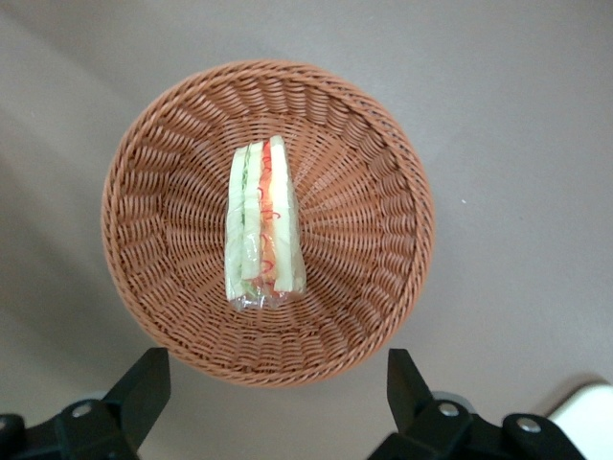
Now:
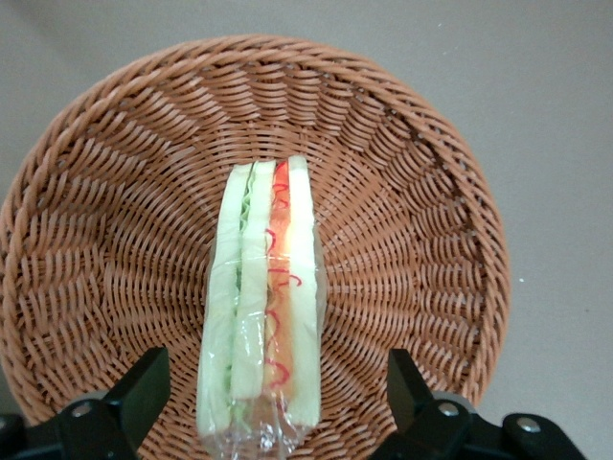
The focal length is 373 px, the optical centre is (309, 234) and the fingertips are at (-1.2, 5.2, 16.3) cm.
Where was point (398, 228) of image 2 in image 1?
[358, 175]
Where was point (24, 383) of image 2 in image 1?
[133, 302]
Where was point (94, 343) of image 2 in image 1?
[167, 278]
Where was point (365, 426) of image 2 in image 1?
[353, 317]
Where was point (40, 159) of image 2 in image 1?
[118, 164]
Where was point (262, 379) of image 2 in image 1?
[258, 269]
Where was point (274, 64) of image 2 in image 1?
[249, 79]
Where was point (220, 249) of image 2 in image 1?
[231, 203]
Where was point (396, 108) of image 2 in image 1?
[333, 94]
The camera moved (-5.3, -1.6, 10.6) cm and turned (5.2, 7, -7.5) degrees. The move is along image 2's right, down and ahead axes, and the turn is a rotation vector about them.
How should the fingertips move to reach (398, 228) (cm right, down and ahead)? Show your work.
In image 1: (358, 175)
Lens distortion: small
Corrected for the turn = (358, 175) rotated by (-5.2, -7, 7.5) degrees = (317, 213)
Disparity in x = 317 - 398 = -81 px
Pixels from centre = 317 - 309 = 8 px
Depth = (focal length * move right - pixels from centre * move ahead) / disparity = (373 * (-5.3) - 8 * 10.6) / (-81) = (-1976.9 - 84.8) / (-81) = -2061.7 / (-81) = 25.5 cm
Right of the camera = (x - centre x) * depth / focal length = (398 - 309) * 25.5 / 373 = 6.1 cm
Down from the camera = (y - centre y) * depth / focal length = (228 - 234) * 25.5 / 373 = -0.4 cm
Offset = (right, down, depth) - fingertips = (6.1, -0.4, 25.5) - (-1.2, 5.2, 16.3) = (7.3, -5.6, 9.2) cm
Would closing now pinch that exact spot? no
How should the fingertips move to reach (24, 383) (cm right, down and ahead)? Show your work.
In image 1: (133, 302)
Lens distortion: small
Corrected for the turn = (133, 302) rotated by (-5.2, -7, 7.5) degrees = (59, 315)
Disparity in y = 315 - 383 = -68 px
Pixels from centre = 315 - 234 = 81 px
Depth = (focal length * move down - pixels from centre * move ahead) / disparity = (373 * (-1.6) - 81 * 10.6) / (-68) = (-596.8 - 858.6) / (-68) = -1455.4 / (-68) = 21.4 cm
Right of the camera = (x - centre x) * depth / focal length = (24 - 309) * 21.4 / 373 = -16.4 cm
Down from the camera = (y - centre y) * depth / focal length = (383 - 234) * 21.4 / 373 = 8.5 cm
Offset = (right, down, depth) - fingertips = (-16.4, 8.5, 21.4) - (-1.2, 5.2, 16.3) = (-15.2, 3.3, 5.1) cm
Would closing now pinch that exact spot? no
